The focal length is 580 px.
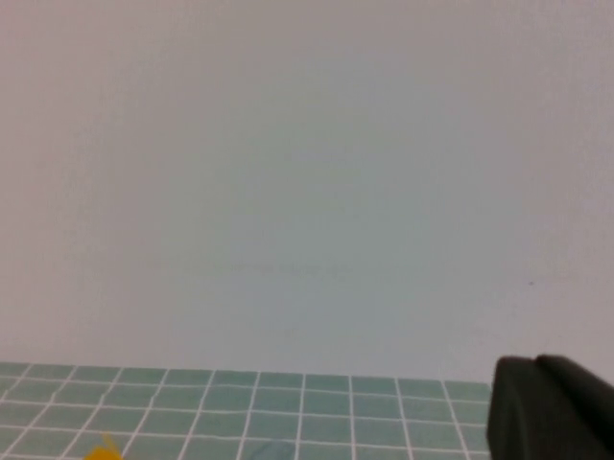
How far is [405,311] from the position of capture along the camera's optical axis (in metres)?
0.58

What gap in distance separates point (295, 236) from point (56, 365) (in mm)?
282

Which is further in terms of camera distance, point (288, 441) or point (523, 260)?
point (523, 260)

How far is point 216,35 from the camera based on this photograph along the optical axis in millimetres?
504

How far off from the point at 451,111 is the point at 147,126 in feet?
0.89

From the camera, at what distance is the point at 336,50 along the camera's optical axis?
50.5 centimetres

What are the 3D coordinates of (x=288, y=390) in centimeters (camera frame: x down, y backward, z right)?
(14.5, -57.0, -1.7)

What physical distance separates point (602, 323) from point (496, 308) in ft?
0.34

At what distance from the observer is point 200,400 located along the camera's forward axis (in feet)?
1.80

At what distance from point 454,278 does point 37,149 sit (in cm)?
40.8

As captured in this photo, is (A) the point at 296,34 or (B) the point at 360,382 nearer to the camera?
(A) the point at 296,34

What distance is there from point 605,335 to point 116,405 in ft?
1.55

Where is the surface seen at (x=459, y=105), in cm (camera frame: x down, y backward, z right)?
(-12.1, -51.5, 13.5)

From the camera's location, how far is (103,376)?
1.921 ft

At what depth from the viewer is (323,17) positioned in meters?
0.50

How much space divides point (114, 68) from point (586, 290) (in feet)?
1.58

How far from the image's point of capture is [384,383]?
58.8 cm

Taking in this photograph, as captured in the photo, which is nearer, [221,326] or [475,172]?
[475,172]

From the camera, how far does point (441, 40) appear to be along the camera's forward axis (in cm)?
50.0

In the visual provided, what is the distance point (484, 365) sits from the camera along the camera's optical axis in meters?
0.59

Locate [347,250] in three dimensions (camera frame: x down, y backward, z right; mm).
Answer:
(8, -558, 41)
